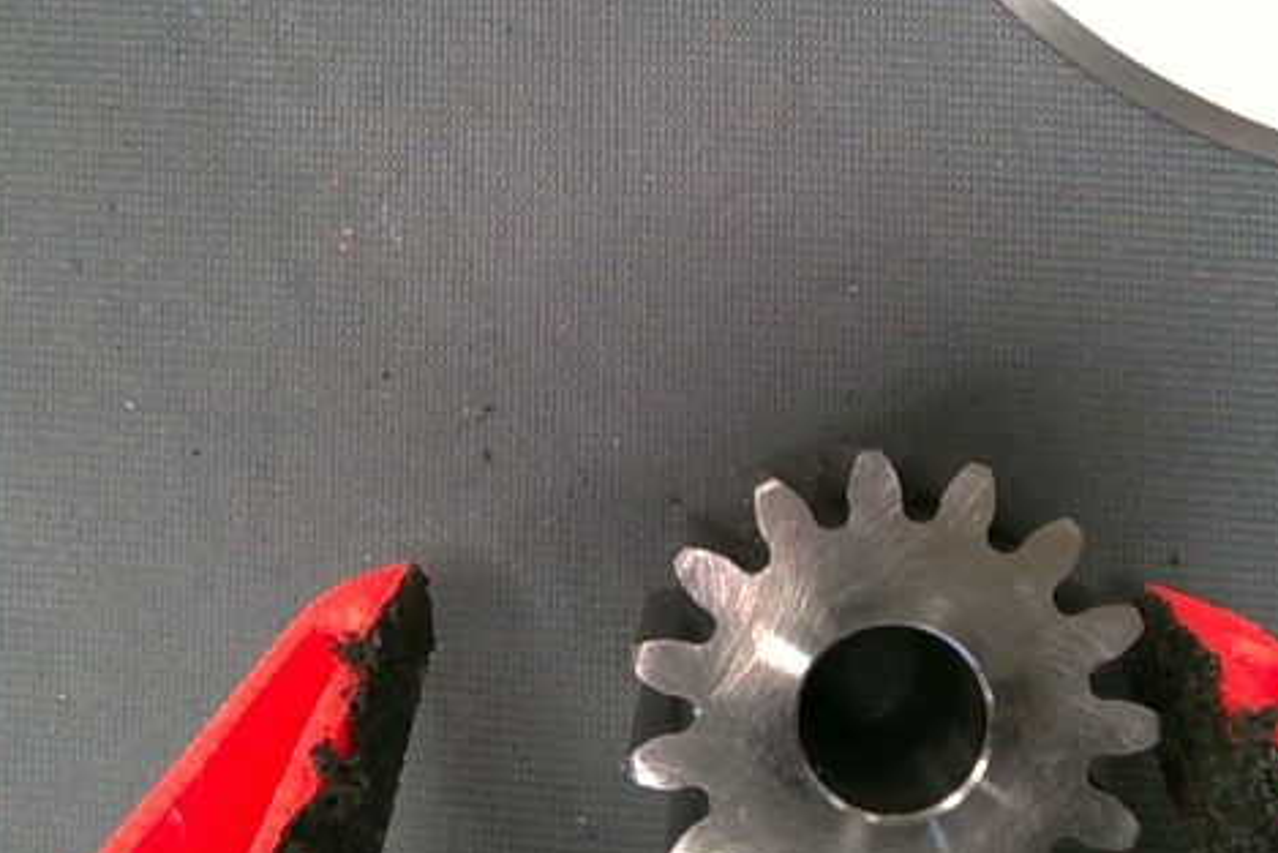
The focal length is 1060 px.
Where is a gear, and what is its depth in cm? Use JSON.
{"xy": [878, 797], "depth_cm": 8.4}
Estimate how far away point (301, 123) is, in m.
0.11
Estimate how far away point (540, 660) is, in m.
0.11
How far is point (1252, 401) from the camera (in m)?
0.11
